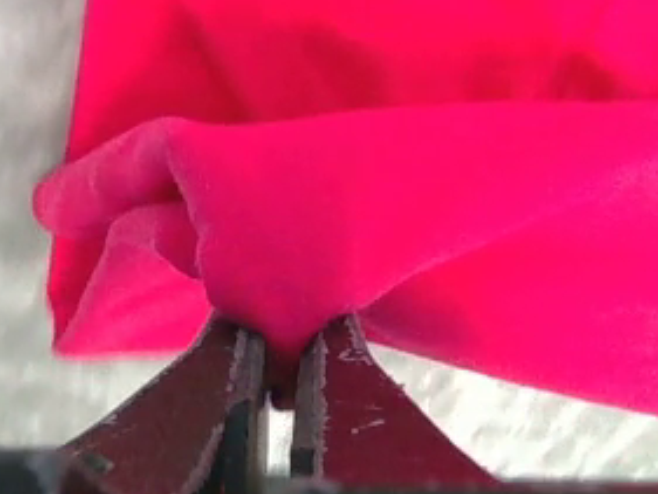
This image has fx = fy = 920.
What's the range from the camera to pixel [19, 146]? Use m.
approximately 0.25 m

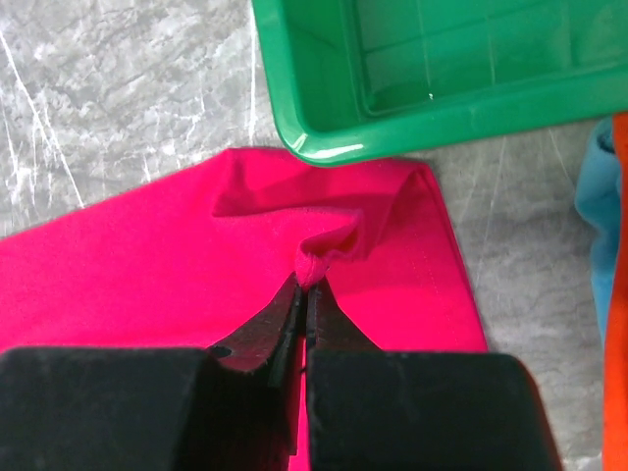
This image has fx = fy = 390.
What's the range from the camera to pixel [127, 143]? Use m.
approximately 0.24 m

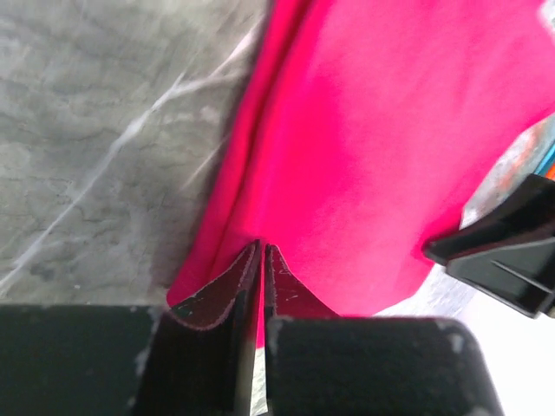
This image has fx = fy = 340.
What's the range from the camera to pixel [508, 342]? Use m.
approximately 0.68 m

